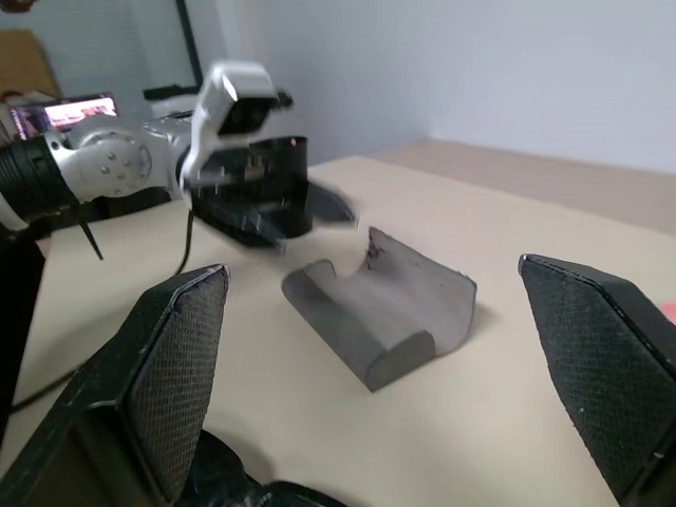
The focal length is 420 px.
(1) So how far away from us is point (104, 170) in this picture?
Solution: 31.6 centimeters.
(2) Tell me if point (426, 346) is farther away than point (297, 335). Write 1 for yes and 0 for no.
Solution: 0
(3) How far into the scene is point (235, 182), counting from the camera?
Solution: 31.1 centimeters.
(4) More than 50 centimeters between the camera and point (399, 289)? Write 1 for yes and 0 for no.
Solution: 0
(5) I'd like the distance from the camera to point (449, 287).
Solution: 31.4 centimeters.
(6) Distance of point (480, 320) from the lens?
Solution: 32.3 centimeters.
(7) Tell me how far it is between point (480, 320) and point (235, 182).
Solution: 21.5 centimeters.
